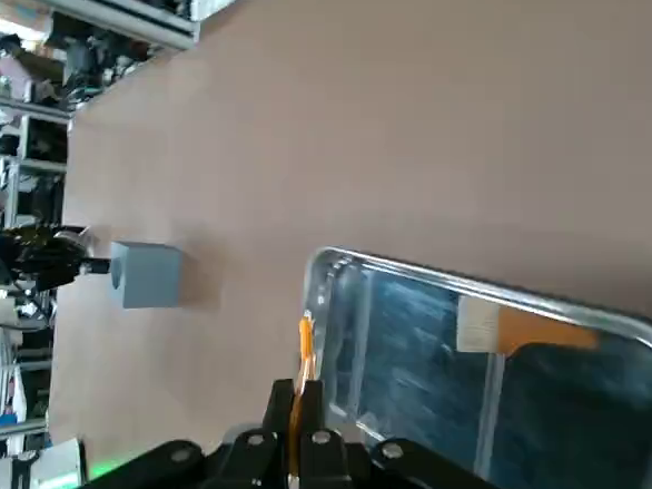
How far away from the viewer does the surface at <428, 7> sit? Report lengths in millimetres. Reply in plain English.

The estimated depth of the surface at <428, 7> from the camera is 317 mm.

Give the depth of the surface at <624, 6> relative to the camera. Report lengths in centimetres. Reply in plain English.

The camera sees the surface at <624, 6> at a depth of 21.8 cm.

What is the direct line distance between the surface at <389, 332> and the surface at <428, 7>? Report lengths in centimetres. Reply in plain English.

From the surface at <389, 332> to the surface at <428, 7> it is 24.3 cm.

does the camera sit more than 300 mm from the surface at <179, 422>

yes

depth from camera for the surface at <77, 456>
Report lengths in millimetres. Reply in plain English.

The surface at <77, 456> appears at a camera distance of 1092 mm.

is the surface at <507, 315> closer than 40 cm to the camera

yes

